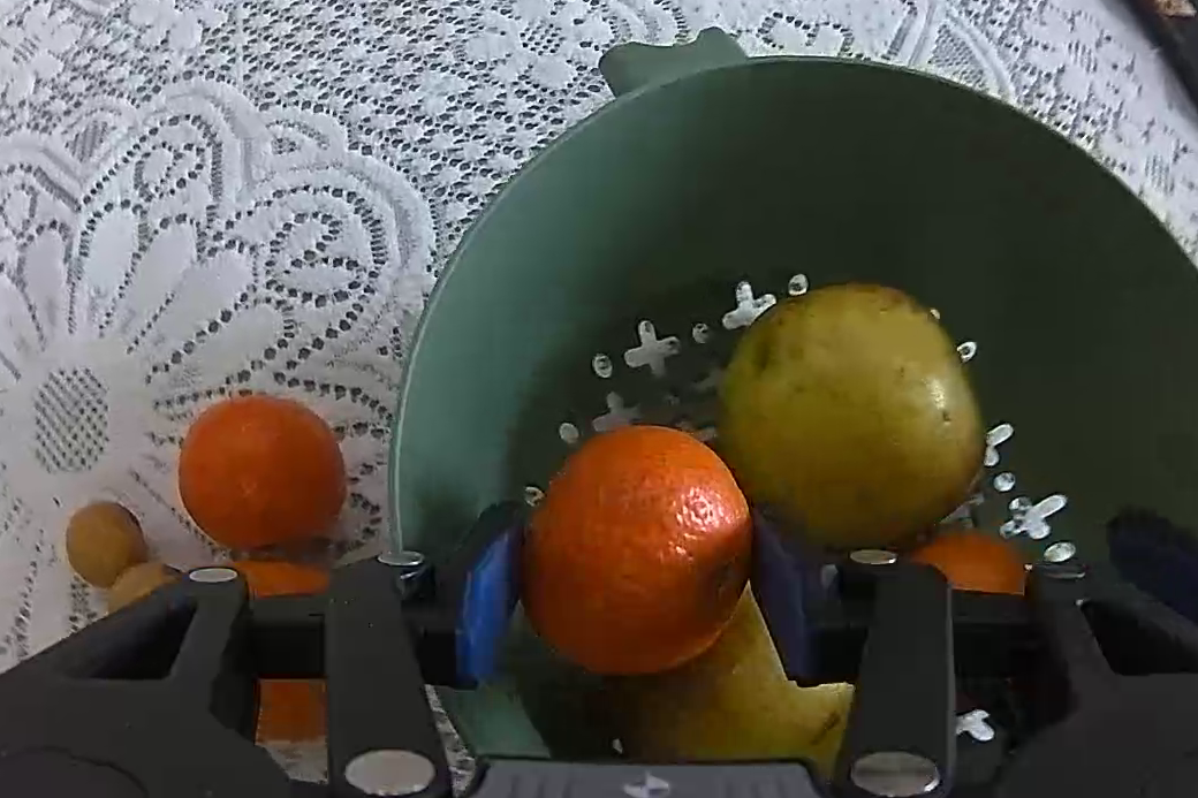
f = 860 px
For the yellow fruit seen at <848, 415> to end up at the orange seen at <637, 539>, does it shift right or left?
left
Would the gripper, opening to 2.1 inches, be wide enough for the orange seen at <637, 539>? Answer yes or no.
yes
